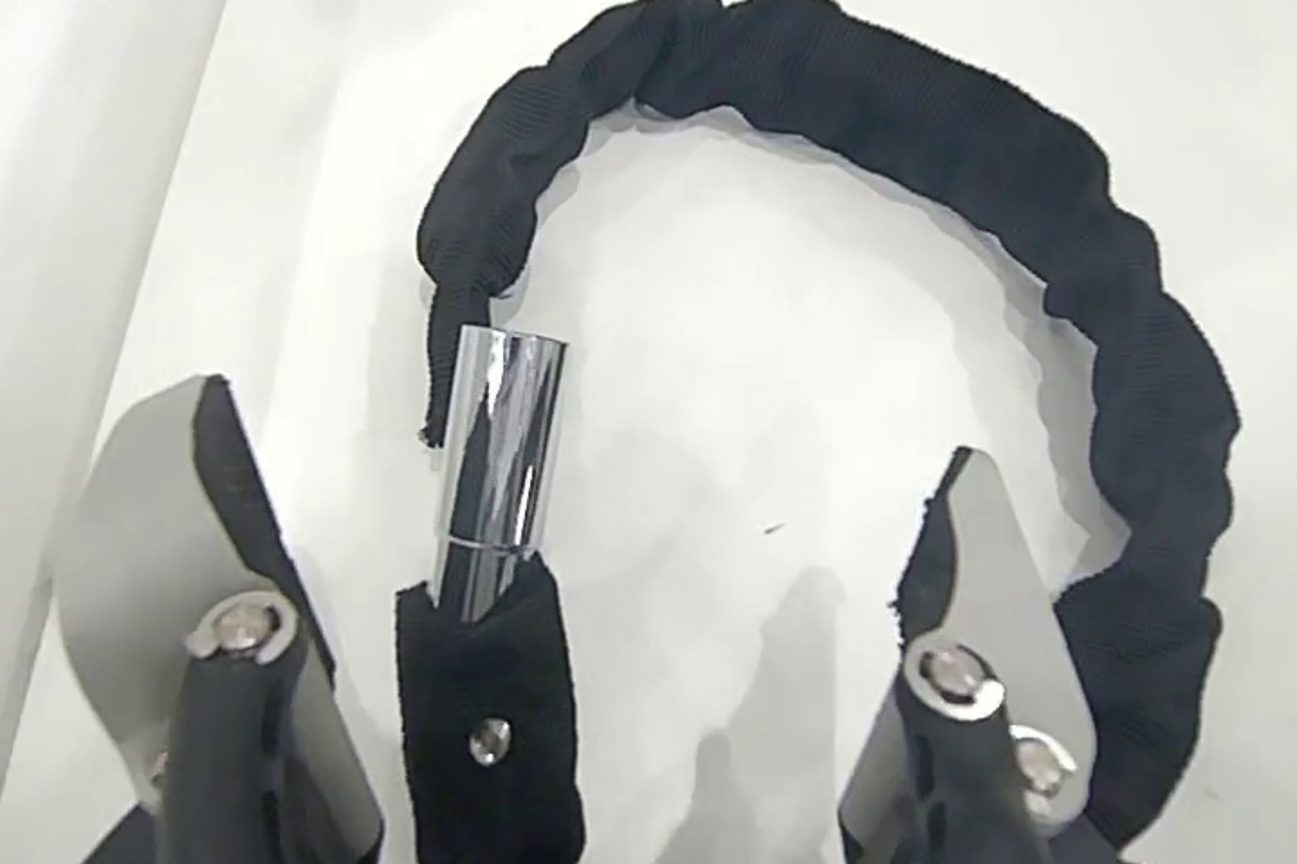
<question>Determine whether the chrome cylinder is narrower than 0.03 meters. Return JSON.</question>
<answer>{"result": true}</answer>
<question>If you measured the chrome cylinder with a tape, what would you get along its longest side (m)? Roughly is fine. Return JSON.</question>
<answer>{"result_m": 0.04}</answer>
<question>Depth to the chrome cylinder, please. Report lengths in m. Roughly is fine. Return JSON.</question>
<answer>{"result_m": 0.13}</answer>
